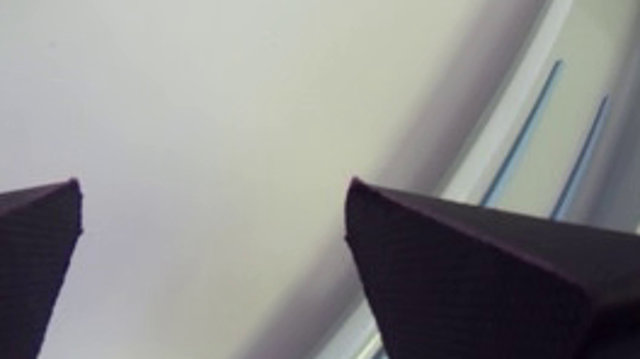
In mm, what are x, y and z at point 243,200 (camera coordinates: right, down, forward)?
(-32, 9, 236)

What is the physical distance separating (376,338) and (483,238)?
0.553ft

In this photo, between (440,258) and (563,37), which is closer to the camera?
(440,258)

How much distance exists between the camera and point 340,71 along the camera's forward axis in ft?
0.834

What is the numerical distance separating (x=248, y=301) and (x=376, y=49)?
0.428ft

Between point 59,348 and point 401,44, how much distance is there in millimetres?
210

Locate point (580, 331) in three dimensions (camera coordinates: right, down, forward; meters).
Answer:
(0.027, 0.017, 0.051)

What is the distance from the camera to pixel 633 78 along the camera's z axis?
10.75 inches

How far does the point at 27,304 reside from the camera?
0.086m

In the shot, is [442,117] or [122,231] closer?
[122,231]

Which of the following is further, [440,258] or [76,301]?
[76,301]

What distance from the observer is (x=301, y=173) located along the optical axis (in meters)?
0.242

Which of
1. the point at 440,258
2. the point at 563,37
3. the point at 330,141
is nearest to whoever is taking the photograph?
the point at 440,258

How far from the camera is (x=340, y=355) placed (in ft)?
0.617

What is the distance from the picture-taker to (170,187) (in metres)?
0.232

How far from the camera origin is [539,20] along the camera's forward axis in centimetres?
21.8

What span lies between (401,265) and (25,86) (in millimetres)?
212

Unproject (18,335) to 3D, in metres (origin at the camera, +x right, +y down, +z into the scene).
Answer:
(-0.049, 0.029, 0.082)

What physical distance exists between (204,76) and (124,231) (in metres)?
0.079

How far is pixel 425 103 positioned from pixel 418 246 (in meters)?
0.179

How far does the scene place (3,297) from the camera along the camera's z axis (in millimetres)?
76

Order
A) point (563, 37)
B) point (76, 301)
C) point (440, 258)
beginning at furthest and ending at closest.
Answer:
point (563, 37), point (76, 301), point (440, 258)

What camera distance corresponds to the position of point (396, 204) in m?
0.095
